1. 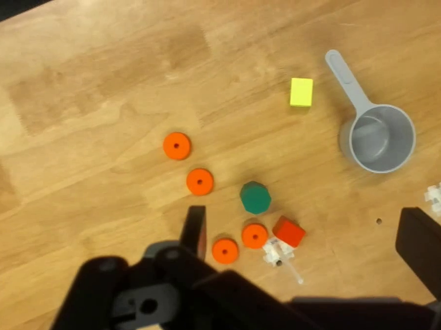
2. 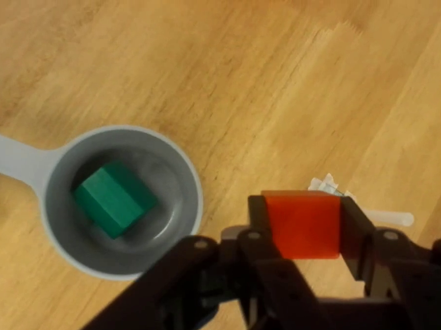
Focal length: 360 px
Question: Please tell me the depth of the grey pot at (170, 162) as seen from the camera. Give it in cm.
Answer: 23.9

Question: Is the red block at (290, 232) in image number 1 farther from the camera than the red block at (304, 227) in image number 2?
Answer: Yes.

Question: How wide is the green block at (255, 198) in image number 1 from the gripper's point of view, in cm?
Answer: 3.8

